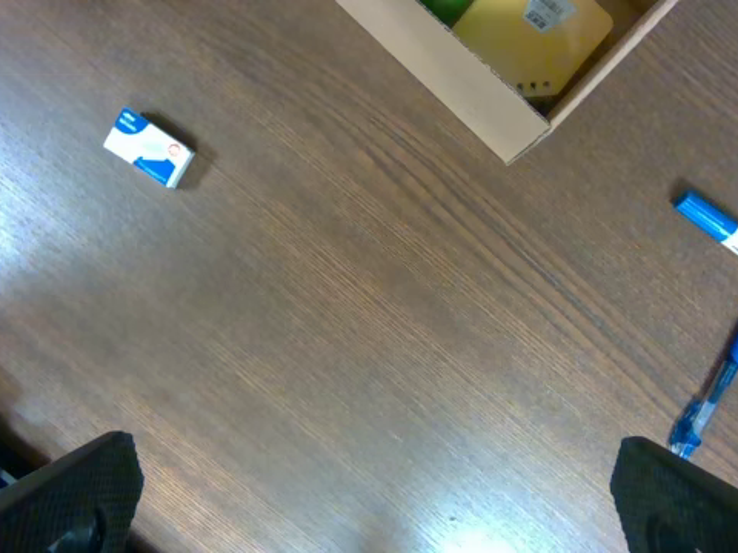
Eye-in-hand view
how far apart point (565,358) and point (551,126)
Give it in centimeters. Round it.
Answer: About 17 centimeters.
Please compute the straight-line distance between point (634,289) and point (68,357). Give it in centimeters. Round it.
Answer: About 40 centimeters.
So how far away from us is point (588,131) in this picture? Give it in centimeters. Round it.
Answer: About 33 centimeters.
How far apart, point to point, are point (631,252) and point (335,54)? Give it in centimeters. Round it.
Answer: About 24 centimeters.
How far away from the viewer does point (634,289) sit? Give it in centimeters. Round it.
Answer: About 33 centimeters.
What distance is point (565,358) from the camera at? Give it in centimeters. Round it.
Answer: About 34 centimeters.
